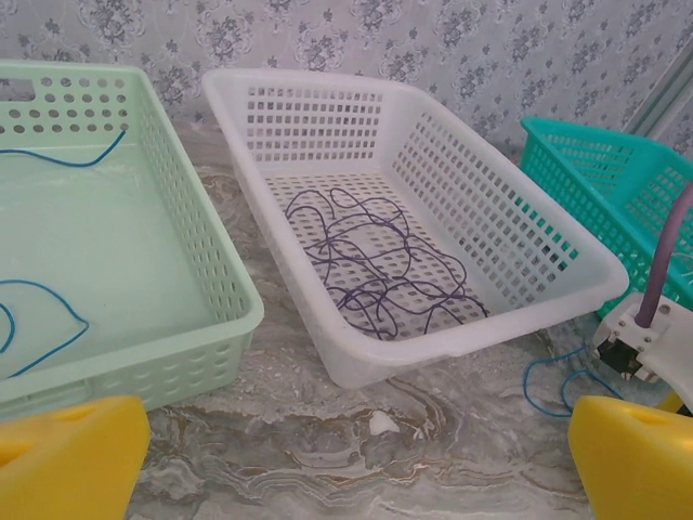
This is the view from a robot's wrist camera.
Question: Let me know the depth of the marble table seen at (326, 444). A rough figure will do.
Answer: ~280 mm

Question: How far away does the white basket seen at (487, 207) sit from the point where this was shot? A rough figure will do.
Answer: ~430 mm

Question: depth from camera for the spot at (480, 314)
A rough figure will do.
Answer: ~397 mm

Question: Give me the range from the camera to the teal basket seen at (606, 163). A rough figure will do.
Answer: ~609 mm

